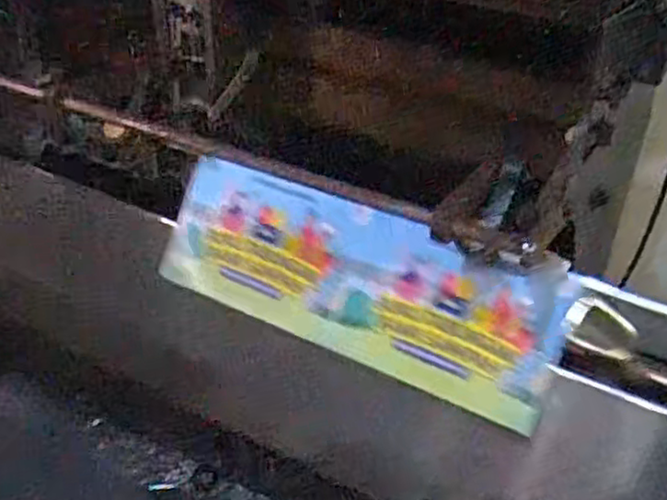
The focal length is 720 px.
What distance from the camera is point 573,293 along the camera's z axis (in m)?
0.46

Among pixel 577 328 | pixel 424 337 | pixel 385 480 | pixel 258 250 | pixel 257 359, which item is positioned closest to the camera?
pixel 577 328

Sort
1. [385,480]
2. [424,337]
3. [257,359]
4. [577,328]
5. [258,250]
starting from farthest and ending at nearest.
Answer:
[257,359]
[385,480]
[258,250]
[424,337]
[577,328]

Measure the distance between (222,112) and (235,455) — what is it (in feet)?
1.13

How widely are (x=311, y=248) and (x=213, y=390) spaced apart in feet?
0.85

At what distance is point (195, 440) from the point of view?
724 millimetres

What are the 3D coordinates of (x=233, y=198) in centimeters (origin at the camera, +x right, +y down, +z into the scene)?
(-7.9, -4.0, 57.0)

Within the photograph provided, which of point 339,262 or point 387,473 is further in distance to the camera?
point 387,473

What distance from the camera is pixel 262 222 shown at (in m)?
0.56

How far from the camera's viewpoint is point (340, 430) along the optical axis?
69.5cm

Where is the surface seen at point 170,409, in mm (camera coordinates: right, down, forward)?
(-164, 161, 736)

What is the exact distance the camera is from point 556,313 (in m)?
0.46

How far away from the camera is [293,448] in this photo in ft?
2.31

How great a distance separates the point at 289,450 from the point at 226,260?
0.767 feet

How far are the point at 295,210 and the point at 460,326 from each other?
0.509 feet

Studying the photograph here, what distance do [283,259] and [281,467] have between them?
0.823ft

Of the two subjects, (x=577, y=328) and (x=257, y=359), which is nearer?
(x=577, y=328)

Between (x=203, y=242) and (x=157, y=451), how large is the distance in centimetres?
26.6

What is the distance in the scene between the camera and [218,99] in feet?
1.80

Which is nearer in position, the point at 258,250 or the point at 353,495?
the point at 258,250

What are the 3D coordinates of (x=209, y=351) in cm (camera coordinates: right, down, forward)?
(-12.6, 10.3, 74.1)

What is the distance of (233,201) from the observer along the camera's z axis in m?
0.57

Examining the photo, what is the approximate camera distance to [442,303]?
0.49 meters
